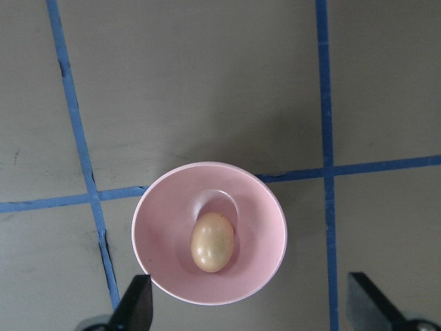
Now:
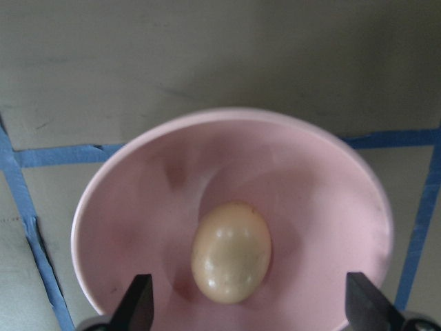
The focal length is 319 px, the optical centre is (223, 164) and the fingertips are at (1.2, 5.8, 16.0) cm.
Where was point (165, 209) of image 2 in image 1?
[176, 220]
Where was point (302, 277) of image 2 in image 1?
[254, 257]
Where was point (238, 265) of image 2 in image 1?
[215, 248]
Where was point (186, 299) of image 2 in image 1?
[188, 272]
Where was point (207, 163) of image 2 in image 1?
[198, 193]
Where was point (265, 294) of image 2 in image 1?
[235, 269]
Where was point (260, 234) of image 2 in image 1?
[227, 230]
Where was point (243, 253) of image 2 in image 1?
[217, 240]
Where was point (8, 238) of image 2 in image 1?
[88, 244]
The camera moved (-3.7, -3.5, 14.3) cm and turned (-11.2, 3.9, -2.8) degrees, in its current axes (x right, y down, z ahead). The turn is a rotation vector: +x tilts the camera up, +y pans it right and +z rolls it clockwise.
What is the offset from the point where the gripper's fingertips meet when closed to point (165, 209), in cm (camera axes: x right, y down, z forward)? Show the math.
Match in image 1: (176, 220)
Lens distortion: small
Corrected for the turn = (176, 220) rotated by (11.2, -3.9, 2.8) degrees = (153, 154)
Disparity in y = 154 − 209 = -55 px
Pixels from centre = 154 − 164 = -10 px
Depth = (focal length × move down − pixels from centre × move ahead) / disparity = (319 × (-3.5) − (-10) × 14.3) / (-55) = (-1116.5 − (-143)) / (-55) = -973.5 / (-55) = 17.7 cm
Right of the camera = (x − centre x) × depth / focal length = (165 − 223) × 17.7 / 319 = -3.2 cm
Down from the camera = (y − centre y) × depth / focal length = (209 − 164) × 17.7 / 319 = 2.5 cm
From the fingertips = (right, down, depth) − fingertips = (-3.2, 2.5, 17.7) − (1.2, 5.8, 16.0) = (-4.4, -3.3, 1.7) cm
If I closed now, would that point be between the fingertips? no
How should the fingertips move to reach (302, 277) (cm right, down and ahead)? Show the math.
Match in image 1: (254, 257)
Lens distortion: small
Corrected for the turn = (254, 257) rotated by (11.2, -3.9, 2.8) degrees = (229, 193)
Disparity in y = 193 − 277 = -84 px
Pixels from centre = 193 − 164 = 29 px
Depth = (focal length × move down − pixels from centre × move ahead) / disparity = (319 × (-3.5) − 29 × 14.3) / (-84) = (-1116.5 − 414.7) / (-84) = -1531.2 / (-84) = 18.2 cm
Right of the camera = (x − centre x) × depth / focal length = (302 − 223) × 18.2 / 319 = 4.5 cm
Down from the camera = (y − centre y) × depth / focal length = (277 − 164) × 18.2 / 319 = 6.4 cm
From the fingertips = (right, down, depth) − fingertips = (4.5, 6.4, 18.2) − (1.2, 5.8, 16.0) = (3.3, 0.6, 2.2) cm
If I closed now, would that point be between the fingertips? no
